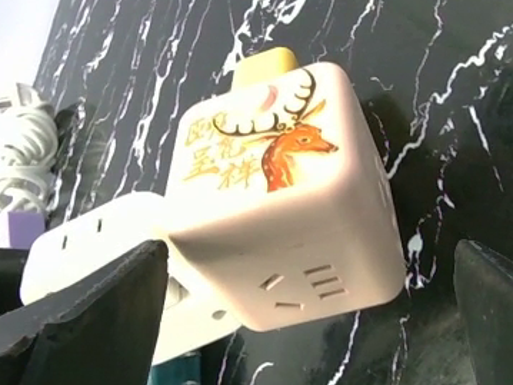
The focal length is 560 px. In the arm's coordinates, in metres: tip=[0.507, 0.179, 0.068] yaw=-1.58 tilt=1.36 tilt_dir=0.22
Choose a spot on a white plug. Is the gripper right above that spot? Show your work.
White plug: at (96, 238)
Where the gripper would land: (309, 252)
Offset right in the picture ~ -0.054 m
Offset up in the picture ~ 0.009 m
Picture right, in the arm's axes = (cos(yaw), sin(yaw)) = (cos(-1.58), sin(-1.58)) = (-0.009, -1.000)
Picture up, in the arm's axes = (-sin(yaw), cos(yaw)) = (1.000, -0.009)
Move = offset right * picture right + offset up * picture up = -0.054 * (-0.009, -1.000) + 0.009 * (1.000, -0.009) = (0.009, 0.054) m
Goal = tip + move = (0.507, 0.179) + (0.009, 0.054) = (0.516, 0.233) m
Length of the move = sqrt(0.009**2 + 0.054**2) = 0.055 m
Lined up (within 0.02 m)? 0.055 >= 0.02, so no
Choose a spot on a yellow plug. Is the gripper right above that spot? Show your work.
Yellow plug: at (267, 65)
Where the gripper would land: (309, 252)
Offset right in the picture ~ -0.026 m
Offset up in the picture ~ 0.074 m
Picture right, in the arm's axes = (cos(yaw), sin(yaw)) = (cos(-1.58), sin(-1.58)) = (-0.009, -1.000)
Picture up, in the arm's axes = (-sin(yaw), cos(yaw)) = (1.000, -0.009)
Move = offset right * picture right + offset up * picture up = -0.026 * (-0.009, -1.000) + 0.074 * (1.000, -0.009) = (0.074, 0.025) m
Goal = tip + move = (0.507, 0.179) + (0.074, 0.025) = (0.581, 0.204) m
Length of the move = sqrt(0.074**2 + 0.025**2) = 0.078 m
Lined up (within 0.02 m)? 0.078 >= 0.02, so no
